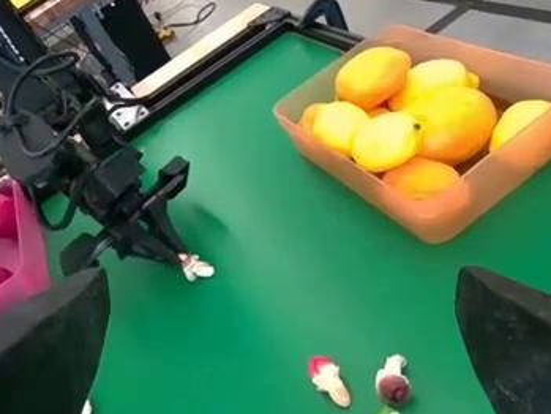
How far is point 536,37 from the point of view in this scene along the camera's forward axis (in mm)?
2081

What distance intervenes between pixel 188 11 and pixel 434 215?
3889mm

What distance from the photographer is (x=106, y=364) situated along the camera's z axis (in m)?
0.513

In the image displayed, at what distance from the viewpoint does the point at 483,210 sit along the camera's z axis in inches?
18.16

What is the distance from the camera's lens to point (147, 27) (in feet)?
8.915

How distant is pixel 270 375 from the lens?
43.4 centimetres

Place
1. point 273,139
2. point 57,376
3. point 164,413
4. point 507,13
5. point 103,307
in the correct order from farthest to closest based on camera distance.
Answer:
point 507,13, point 273,139, point 164,413, point 103,307, point 57,376

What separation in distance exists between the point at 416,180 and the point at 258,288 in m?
0.179

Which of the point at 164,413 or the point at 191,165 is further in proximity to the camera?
the point at 191,165

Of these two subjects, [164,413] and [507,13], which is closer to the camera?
[164,413]

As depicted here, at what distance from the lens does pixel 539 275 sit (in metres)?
0.409

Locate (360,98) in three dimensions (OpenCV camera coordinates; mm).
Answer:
(86, -111, 535)

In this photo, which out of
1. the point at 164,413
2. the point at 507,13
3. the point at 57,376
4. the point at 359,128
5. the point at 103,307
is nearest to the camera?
the point at 57,376

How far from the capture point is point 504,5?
91.24 inches

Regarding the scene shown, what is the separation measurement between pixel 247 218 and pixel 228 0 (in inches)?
138.10

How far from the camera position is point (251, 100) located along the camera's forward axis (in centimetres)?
76.8

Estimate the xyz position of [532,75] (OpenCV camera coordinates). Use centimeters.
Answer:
(23.1, -11.9, 48.2)

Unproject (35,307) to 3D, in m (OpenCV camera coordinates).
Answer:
(-0.040, 0.017, 0.083)

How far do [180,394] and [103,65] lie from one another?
7.489ft

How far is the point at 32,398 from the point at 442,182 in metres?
0.417

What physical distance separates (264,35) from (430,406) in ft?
2.227

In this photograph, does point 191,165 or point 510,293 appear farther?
point 191,165

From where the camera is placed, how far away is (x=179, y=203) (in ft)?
2.161
